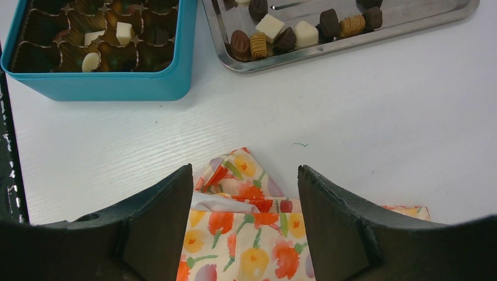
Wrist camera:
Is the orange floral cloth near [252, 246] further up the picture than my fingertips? no
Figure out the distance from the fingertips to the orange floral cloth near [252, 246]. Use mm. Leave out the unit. 123
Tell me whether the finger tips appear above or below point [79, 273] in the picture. above
